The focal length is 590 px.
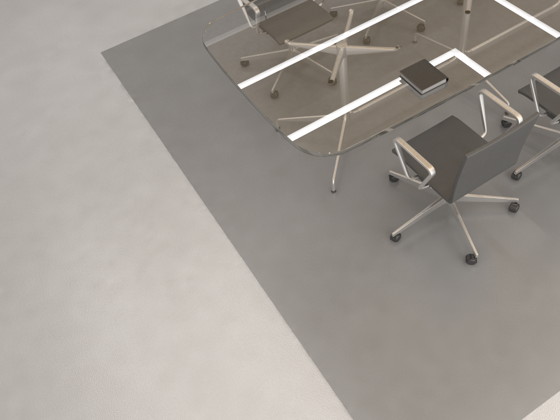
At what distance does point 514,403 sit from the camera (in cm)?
260

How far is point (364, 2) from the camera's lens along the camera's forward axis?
3.35 metres

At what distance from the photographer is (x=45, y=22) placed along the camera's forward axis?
196 inches

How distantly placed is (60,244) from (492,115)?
2.75m

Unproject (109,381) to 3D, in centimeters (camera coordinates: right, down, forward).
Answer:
(-84, 84, 293)

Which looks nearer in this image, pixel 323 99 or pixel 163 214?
pixel 323 99

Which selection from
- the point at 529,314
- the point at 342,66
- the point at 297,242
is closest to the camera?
the point at 529,314

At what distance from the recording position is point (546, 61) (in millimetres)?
3909

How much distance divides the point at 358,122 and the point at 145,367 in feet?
5.23

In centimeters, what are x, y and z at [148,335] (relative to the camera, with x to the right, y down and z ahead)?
(-68, 65, 305)

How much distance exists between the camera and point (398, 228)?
3.15m

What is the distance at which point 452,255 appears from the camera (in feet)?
10.2

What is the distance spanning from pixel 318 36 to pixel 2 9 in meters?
3.38

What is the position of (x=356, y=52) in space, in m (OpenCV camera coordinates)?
(0.40, -0.83, 3.09)

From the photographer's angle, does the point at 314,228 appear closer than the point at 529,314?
No

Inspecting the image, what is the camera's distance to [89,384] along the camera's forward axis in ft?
9.64

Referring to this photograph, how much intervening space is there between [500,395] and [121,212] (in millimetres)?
2322

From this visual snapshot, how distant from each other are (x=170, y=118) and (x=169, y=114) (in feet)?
0.14

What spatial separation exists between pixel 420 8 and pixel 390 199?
1077mm

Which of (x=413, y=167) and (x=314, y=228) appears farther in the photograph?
(x=314, y=228)

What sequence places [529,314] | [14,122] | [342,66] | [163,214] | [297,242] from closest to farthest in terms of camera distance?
1. [529,314]
2. [342,66]
3. [297,242]
4. [163,214]
5. [14,122]

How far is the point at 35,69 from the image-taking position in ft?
15.1

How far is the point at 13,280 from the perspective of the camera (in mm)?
3384
